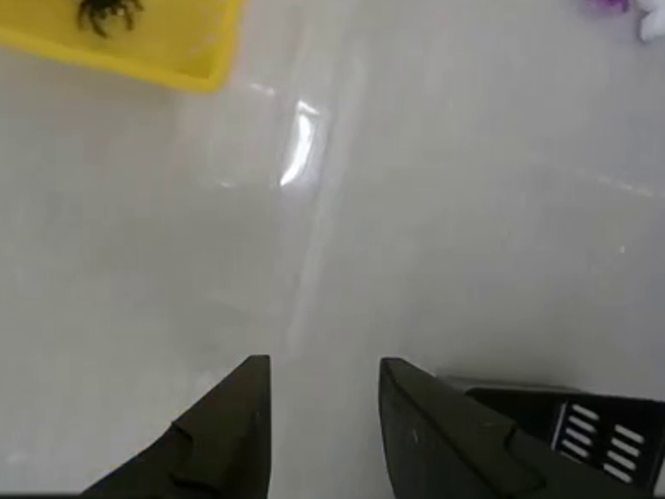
to point at the yellow basket at 11,9 how must the gripper move in left right and up down
a) 10.8 centimeters right, 8.2 centimeters down b) 10.8 centimeters left, 8.2 centimeters up c) 10.8 centimeters right, 8.2 centimeters up d) 10.8 centimeters left, 8.2 centimeters down
Answer: b
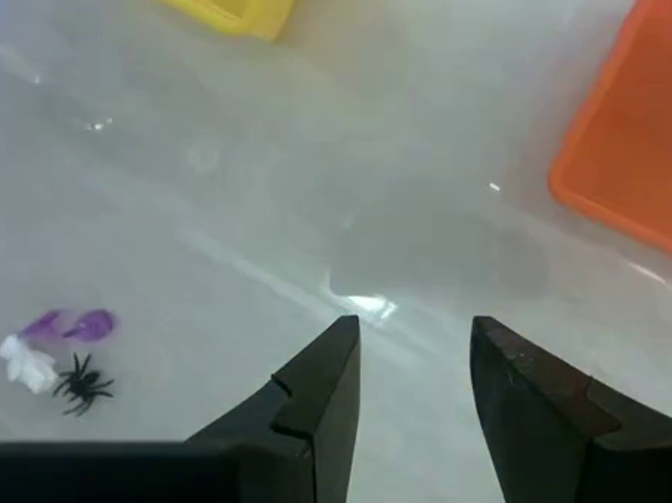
to point at the tiny black plastic spider at 80,382 how must the gripper move in left right and up down
a) 16.9 centimeters right, 9.1 centimeters up b) 16.9 centimeters left, 9.1 centimeters up c) 16.9 centimeters right, 9.1 centimeters down d) 16.9 centimeters left, 9.1 centimeters down
Answer: d
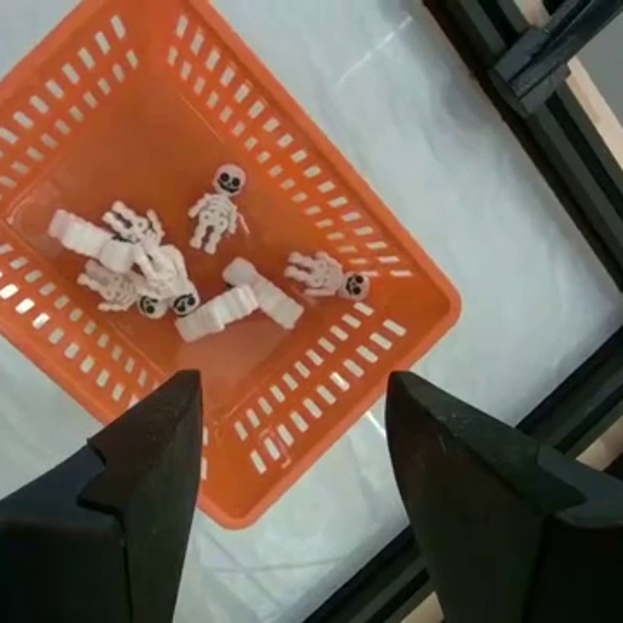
to point at the small white blocky trinket at 217,215 how must the gripper move in left right and up down
a) 2.6 centimeters right, 1.3 centimeters up b) 2.6 centimeters left, 1.3 centimeters up
Answer: b
